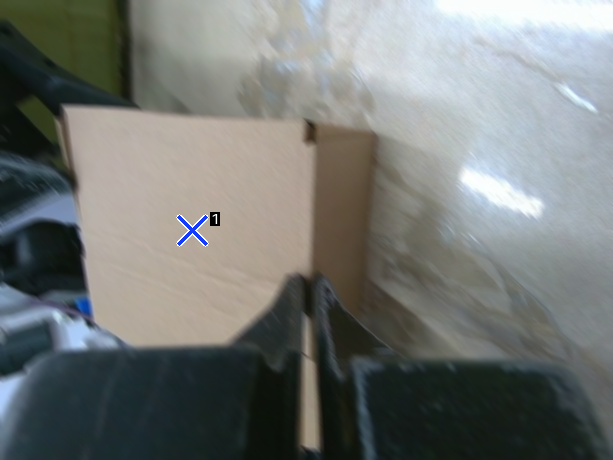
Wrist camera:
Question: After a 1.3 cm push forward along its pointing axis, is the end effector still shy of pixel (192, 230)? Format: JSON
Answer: {"result": true}

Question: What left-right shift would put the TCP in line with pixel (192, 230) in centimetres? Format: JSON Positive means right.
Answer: {"right_cm": -5.5}

